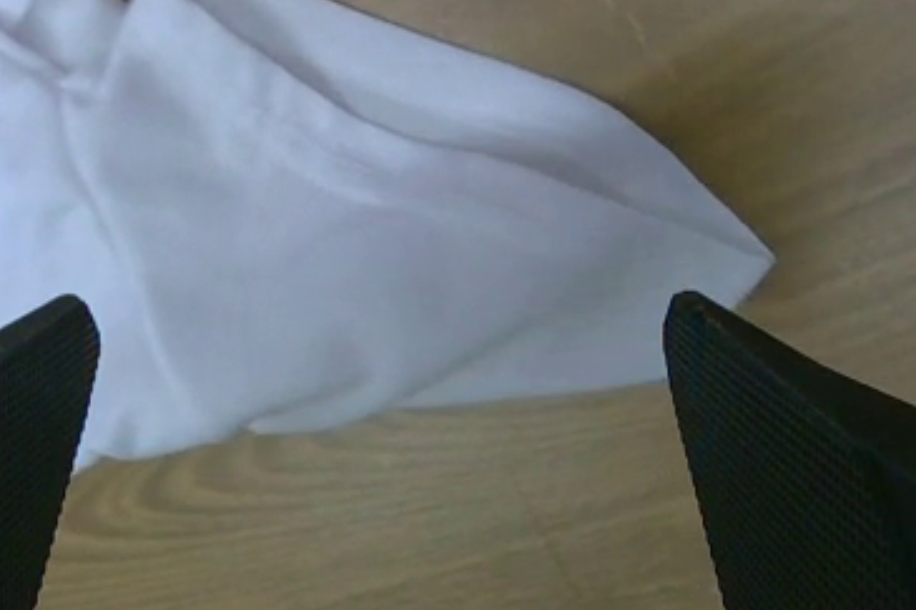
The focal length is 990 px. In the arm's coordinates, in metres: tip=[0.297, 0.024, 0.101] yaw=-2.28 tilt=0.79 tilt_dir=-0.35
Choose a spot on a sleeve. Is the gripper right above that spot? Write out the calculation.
Sleeve: pixel (385, 222)
Spot straight below the gripper: (483, 241)
Error right in the picture ≈ -0.024 m
Error up in the picture ≈ 0.002 m
Picture right, in the arm's axes = (cos(yaw), sin(yaw)) = (cos(-2.28), sin(-2.28)) = (-0.651, -0.759)
Picture up, in the arm's axes = (-sin(yaw), cos(yaw)) = (0.759, -0.651)
Move = error right × picture right + error up × picture up = -0.024 × (-0.651, -0.759) + 0.002 × (0.759, -0.651) = (0.017, 0.017) m
Goal = tip + move = (0.297, 0.024) + (0.017, 0.017) = (0.314, 0.041) m
Distance to move = √(0.017² + 0.017²) = 0.024 m
Lined up (within 0.02 m)? 0.024 ≥ 0.02, so no
